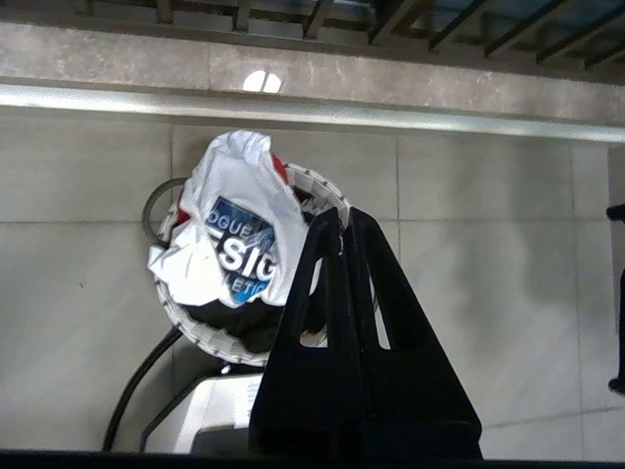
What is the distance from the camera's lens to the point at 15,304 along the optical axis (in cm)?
90.7

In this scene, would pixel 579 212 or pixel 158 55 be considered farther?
pixel 579 212

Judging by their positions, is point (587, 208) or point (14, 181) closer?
point (14, 181)

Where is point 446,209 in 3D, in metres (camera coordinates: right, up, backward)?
(0.359, 0.068, -1.137)

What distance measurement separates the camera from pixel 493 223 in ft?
3.880

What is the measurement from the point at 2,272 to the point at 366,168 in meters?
0.859

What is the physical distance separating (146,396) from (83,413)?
0.139 metres

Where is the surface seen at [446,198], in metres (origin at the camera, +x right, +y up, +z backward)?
(0.358, 0.097, -1.133)

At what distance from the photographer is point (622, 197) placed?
51.08 inches

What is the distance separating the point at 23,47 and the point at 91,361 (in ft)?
2.163

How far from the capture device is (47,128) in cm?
89.7

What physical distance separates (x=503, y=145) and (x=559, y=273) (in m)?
0.430

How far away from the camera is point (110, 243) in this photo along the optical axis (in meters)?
0.962

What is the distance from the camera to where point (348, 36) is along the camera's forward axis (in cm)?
77.8

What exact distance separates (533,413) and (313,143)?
105.1 cm

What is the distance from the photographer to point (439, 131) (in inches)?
42.66

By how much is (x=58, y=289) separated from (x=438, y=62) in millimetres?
948

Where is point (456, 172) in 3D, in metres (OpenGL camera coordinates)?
(0.384, 0.166, -1.134)

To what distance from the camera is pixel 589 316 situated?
4.309ft

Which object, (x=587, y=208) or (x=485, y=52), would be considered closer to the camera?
(x=485, y=52)

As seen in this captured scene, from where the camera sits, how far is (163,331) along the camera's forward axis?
39.89 inches
